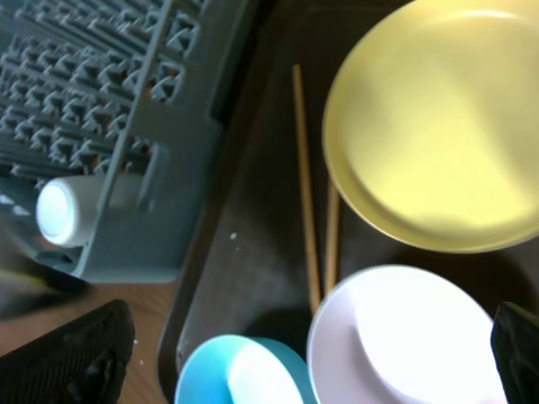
Q: Along the approach axis only, how far from the fingertips to the black tray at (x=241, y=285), in cm? No need to be exact. Return JSON.
A: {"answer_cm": 19}
Q: Is the black tray rightward of where the gripper currently is? Return JSON.
A: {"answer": false}
